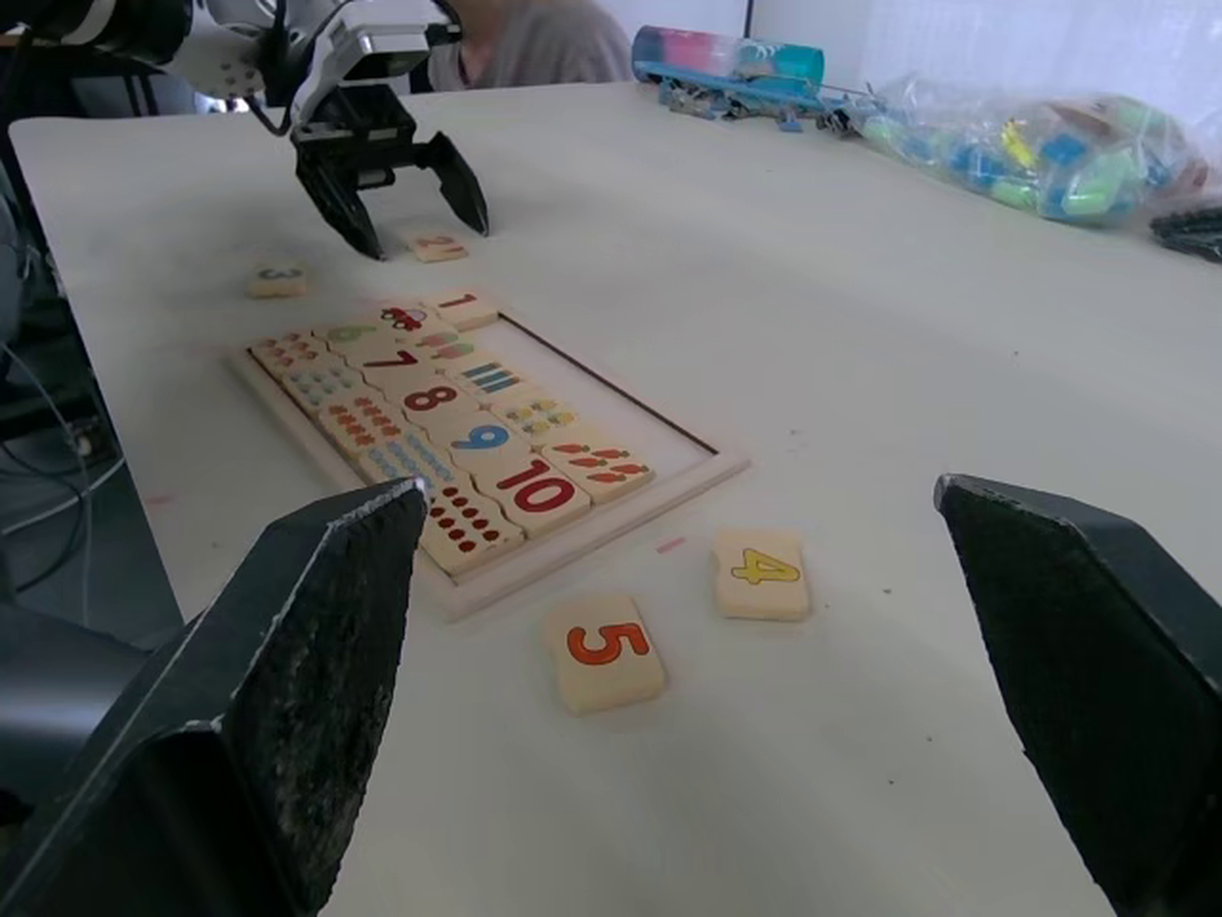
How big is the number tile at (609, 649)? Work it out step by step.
True size: about 2.8 cm
Edges: (553, 667), (650, 638)
Size in pixels = sqrt((650 - 553)^2 + (667 - 638)^2) = 101 px
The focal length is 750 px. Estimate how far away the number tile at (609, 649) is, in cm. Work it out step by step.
Depth = focal length * true size / size in pixels = 750 * 2.8 / 101 = 20.8 cm
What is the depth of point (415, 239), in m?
0.455
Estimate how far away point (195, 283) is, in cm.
39.7
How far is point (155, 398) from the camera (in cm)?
30.4
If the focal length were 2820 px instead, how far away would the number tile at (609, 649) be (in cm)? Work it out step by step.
Depth = focal length * true size / size in pixels = 2820 * 2.8 / 101 = 78.2 cm
